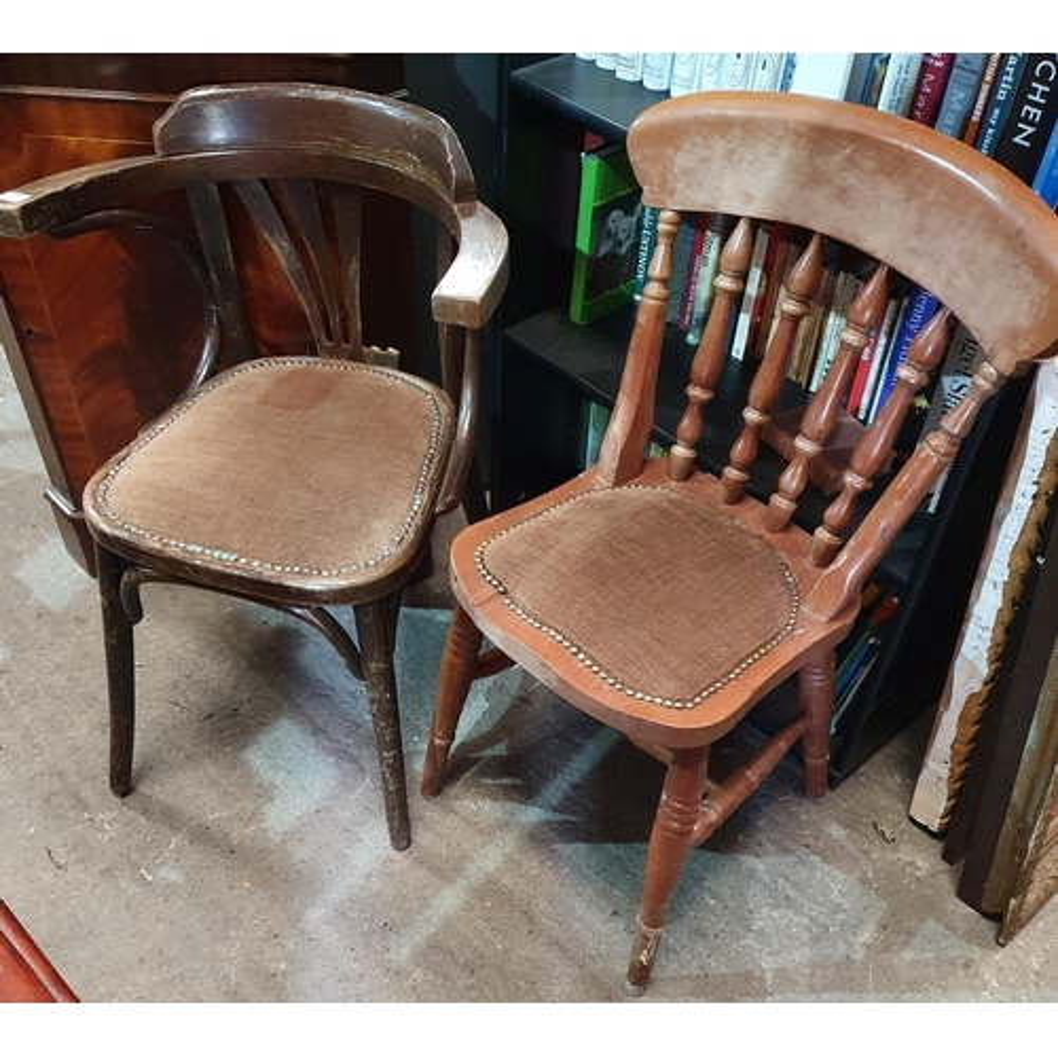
I need to know which is larger in reality, the green book cover or the chair spindle at pixel column 828, row 398.
a. the green book cover
b. the chair spindle
Answer: b.
Please work out how wide the chair spindle at pixel column 828, row 398 is.
a. 0.05 meters
b. 0.03 meters
Answer: b.
Along whichever side is longest, how long is the tan upholstered seat cushion at pixel column 284, row 472?
a. 0.41 meters
b. 0.69 meters
Answer: a.
When you look at this photo, can you tell me which of the two, the green book cover or the chair spindle at pixel column 828, row 398, is positioned farther away from the camera that took it?
a. the green book cover
b. the chair spindle
Answer: a.
